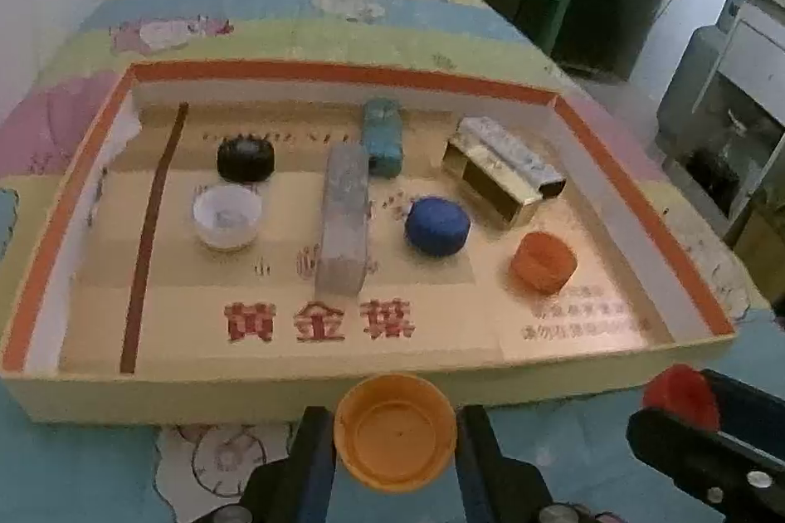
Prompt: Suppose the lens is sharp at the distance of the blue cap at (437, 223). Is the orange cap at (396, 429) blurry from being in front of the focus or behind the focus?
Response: in front of the focus

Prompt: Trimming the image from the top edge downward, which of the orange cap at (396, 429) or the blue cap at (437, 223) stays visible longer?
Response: the orange cap

